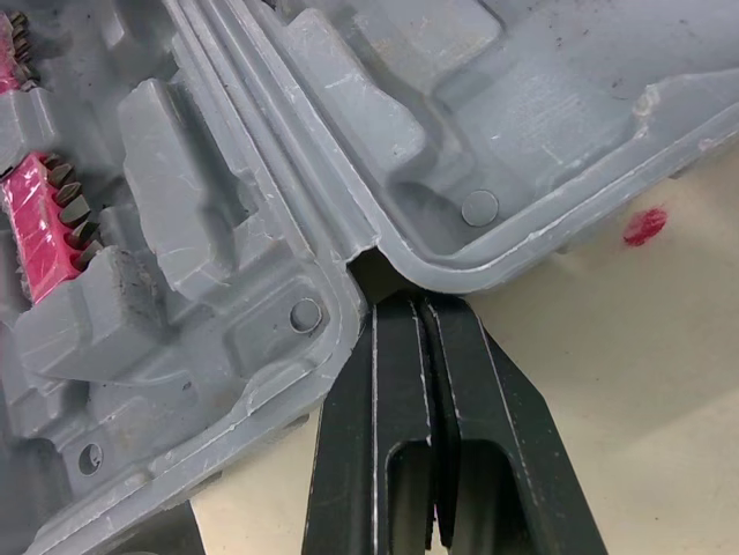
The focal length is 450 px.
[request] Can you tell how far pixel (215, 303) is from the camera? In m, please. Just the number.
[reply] 0.109
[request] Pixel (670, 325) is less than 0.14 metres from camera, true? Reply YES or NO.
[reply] YES
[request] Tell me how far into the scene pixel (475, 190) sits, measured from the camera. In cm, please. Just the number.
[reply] 9.5
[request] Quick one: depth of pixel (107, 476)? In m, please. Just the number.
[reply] 0.116
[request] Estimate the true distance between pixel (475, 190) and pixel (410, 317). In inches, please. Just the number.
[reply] 1.3
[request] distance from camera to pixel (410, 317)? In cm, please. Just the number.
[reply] 8.3
